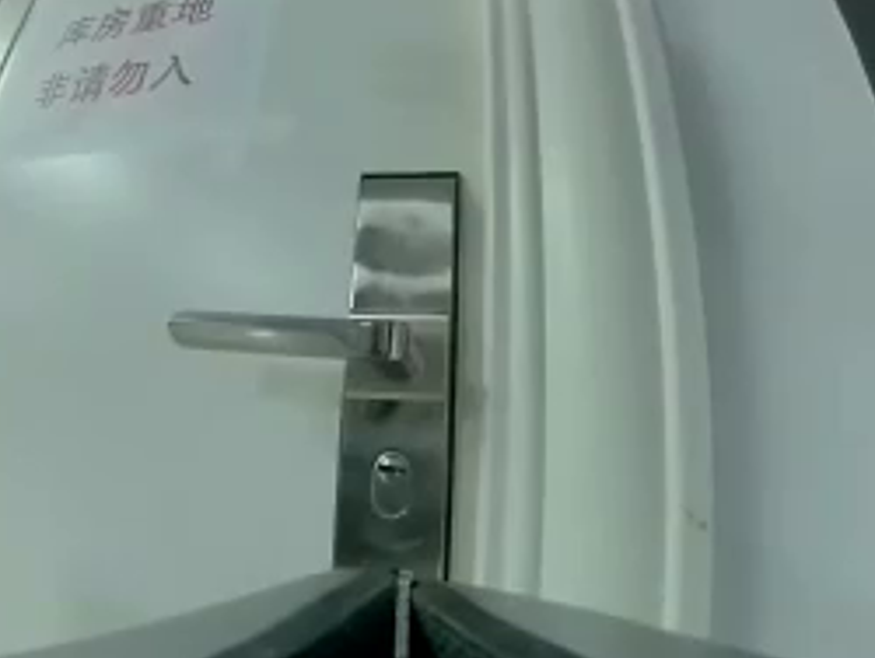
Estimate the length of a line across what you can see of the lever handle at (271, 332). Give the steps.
True size ≈ 13.2 cm
Opposite edges: (169, 322), (406, 346)
Size in the image = √((406 − 169)² + (346 − 322)²) = 238 px
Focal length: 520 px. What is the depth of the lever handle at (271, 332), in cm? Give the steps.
Depth = focal length × true size ÷ size in the image = 520 × 13.2 ÷ 238 = 28.8 cm
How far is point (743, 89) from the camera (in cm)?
32.5
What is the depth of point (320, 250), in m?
0.359
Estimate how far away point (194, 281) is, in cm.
36.3
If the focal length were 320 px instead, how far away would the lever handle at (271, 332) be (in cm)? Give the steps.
Depth = focal length × true size ÷ size in the image = 320 × 13.2 ÷ 238 = 17.7 cm
